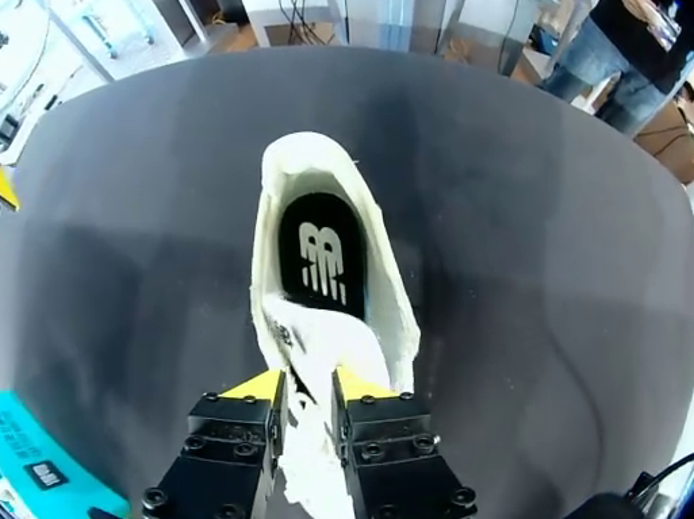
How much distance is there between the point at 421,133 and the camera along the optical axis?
27.1cm

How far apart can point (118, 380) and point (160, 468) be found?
0.11 meters

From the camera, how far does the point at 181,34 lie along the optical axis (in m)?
1.22

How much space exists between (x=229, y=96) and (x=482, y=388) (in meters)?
0.42

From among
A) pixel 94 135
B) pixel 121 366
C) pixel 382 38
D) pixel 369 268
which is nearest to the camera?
pixel 369 268

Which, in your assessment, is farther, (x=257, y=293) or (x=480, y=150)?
(x=480, y=150)

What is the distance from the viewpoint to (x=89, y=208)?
265mm

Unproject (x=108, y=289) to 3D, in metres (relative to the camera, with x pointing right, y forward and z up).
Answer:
(-0.267, 0.240, -0.035)

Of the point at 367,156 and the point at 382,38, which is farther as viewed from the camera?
the point at 382,38

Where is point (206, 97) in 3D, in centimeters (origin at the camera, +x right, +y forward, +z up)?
(-17.5, 29.4, 21.1)

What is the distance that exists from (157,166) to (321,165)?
249 mm

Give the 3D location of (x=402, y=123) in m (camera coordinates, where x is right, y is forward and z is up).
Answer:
(0.062, 0.274, 0.142)

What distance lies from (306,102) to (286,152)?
0.19 meters

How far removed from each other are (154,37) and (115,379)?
2.65 metres

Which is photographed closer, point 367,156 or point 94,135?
point 367,156

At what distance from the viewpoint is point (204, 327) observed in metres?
0.23

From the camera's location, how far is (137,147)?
282 mm

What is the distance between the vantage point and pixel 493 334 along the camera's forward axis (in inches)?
8.85

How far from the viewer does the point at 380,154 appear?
265mm

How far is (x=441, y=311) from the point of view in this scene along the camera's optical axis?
0.23 m

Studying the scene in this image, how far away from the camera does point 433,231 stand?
0.25m

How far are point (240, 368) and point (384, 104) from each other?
302 mm

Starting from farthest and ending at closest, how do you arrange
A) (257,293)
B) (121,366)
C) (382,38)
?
1. (382,38)
2. (121,366)
3. (257,293)
